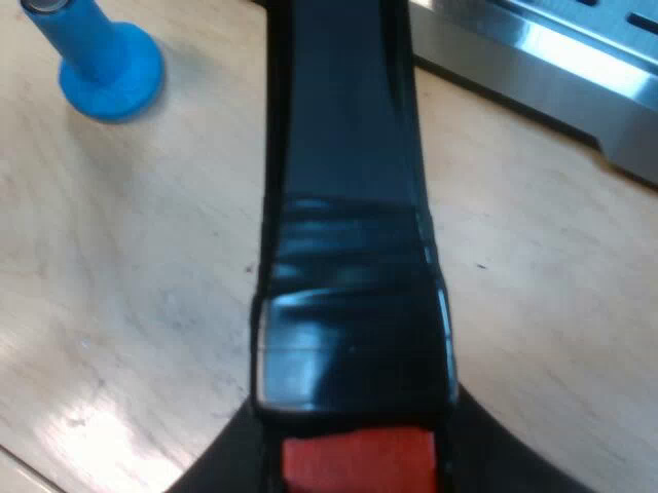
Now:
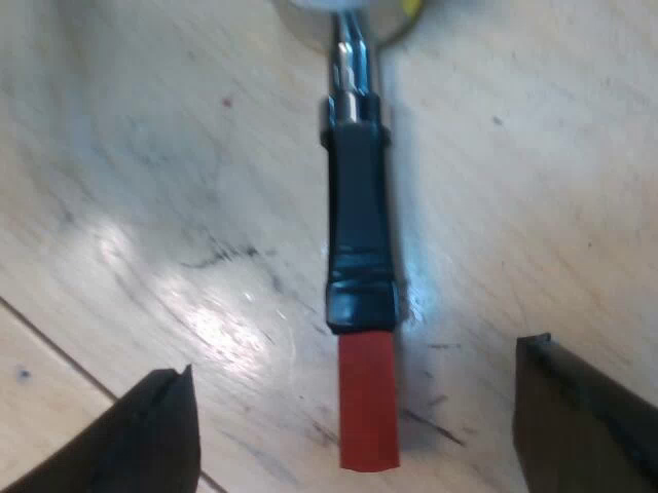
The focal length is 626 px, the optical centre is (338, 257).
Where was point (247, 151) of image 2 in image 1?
hidden
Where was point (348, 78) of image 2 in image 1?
hidden
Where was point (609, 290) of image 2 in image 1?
[598, 401]
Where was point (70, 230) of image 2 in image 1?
[103, 395]
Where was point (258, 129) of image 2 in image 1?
hidden
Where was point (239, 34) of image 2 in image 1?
[255, 212]
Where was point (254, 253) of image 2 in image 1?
hidden
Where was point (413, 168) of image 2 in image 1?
hidden
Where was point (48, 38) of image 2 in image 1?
[82, 225]
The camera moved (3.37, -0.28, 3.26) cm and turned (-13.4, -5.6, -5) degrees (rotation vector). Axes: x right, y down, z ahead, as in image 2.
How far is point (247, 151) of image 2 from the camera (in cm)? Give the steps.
In image 1: hidden, so can't triangulate
Depth by eye ≈ 25.0 cm
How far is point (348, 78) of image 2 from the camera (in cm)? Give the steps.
In image 1: hidden, so can't triangulate
Depth by eye ≈ 22.1 cm
